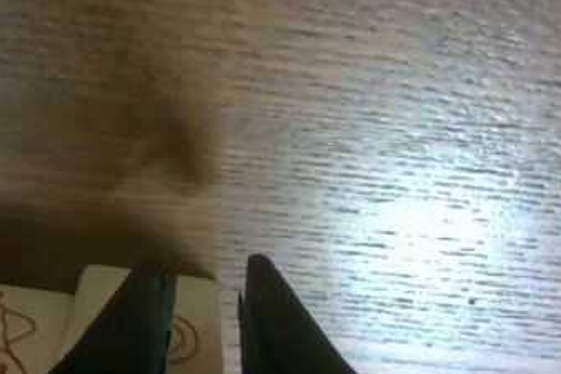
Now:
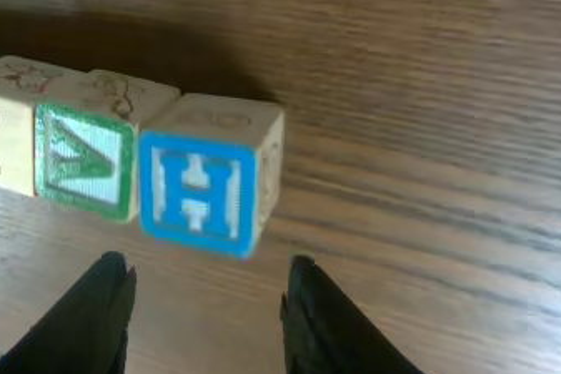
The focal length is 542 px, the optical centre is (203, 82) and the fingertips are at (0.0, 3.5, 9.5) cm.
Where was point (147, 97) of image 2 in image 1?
[40, 342]
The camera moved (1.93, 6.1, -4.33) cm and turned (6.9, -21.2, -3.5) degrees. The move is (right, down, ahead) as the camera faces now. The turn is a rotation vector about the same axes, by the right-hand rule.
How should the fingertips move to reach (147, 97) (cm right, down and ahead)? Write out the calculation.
Match in image 1: (40, 342)
Lens distortion: small
With the camera's turn undone = (40, 342) rotated by (-6.9, 21.2, 3.5) degrees = (224, 408)
Shift in y = 408 - 97 = 311 px
Pixels from centre = 408 - 82 = 326 px
Depth = (focal length * move down - pixels from centre * move ahead) / shift = (542 * 6.1 - 326 * (-4.33)) / 311 = (3306.2 - (-1411.58)) / 311 = 4717.78 / 311 = 15.2 cm
Right of the camera = (x - centre x) * depth / focal length = (147 - 203) * 15.2 / 542 = -1.6 cm
Down from the camera = (y - centre y) * depth / focal length = (97 - 82) * 15.2 / 542 = 0.4 cm
From the fingertips = (right, down, depth) - fingertips = (-1.6, 0.4, 15.2) - (0.0, 3.5, 9.5) = (-1.6, -3.1, 5.7) cm
Between the fingers? no
